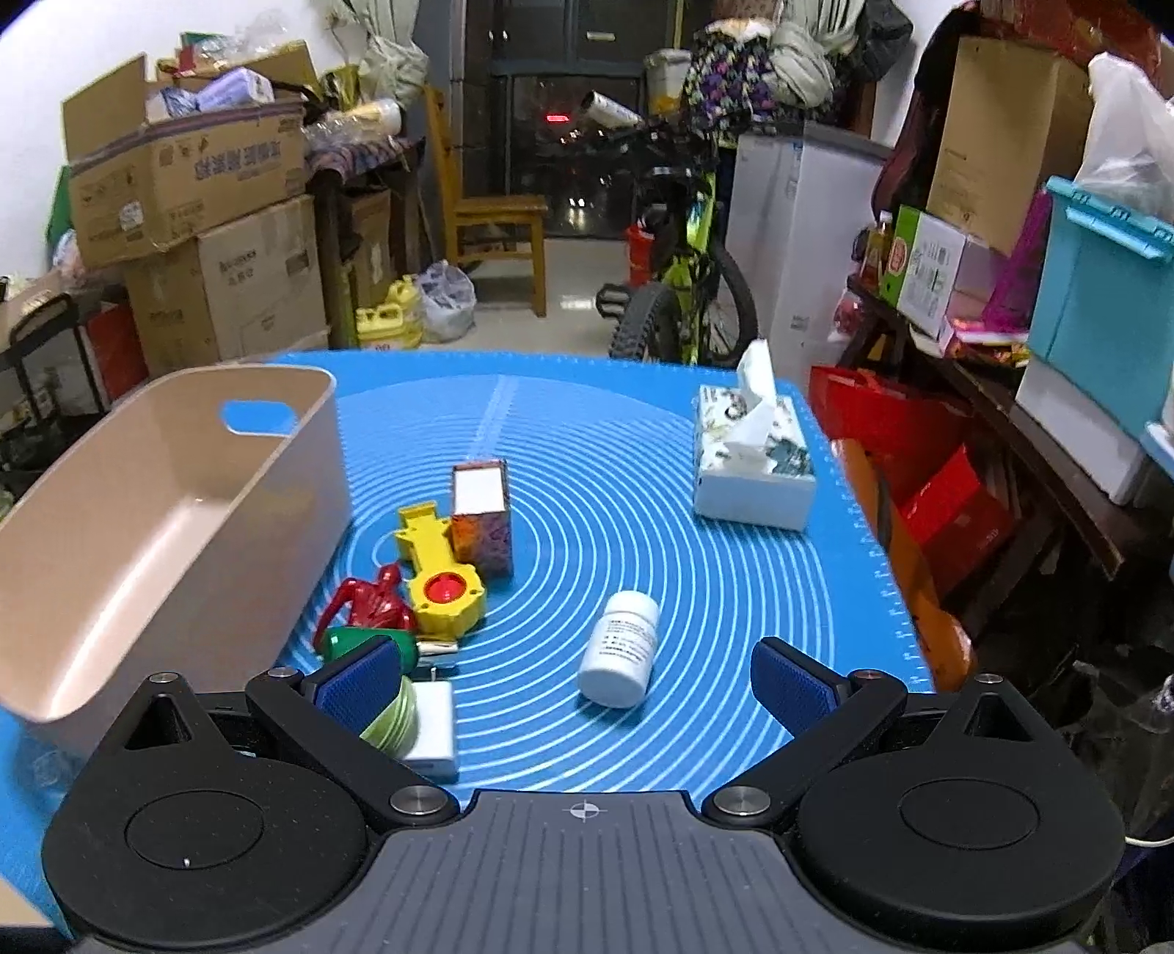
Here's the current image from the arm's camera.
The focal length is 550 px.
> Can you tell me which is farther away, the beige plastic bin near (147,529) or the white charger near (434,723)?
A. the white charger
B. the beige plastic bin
B
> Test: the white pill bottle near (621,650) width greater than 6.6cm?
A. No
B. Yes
A
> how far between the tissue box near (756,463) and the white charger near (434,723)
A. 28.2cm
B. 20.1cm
A
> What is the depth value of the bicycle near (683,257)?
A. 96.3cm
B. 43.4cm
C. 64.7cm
A
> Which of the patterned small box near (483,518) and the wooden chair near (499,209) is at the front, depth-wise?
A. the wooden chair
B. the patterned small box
B
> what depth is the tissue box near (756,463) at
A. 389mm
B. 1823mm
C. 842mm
A
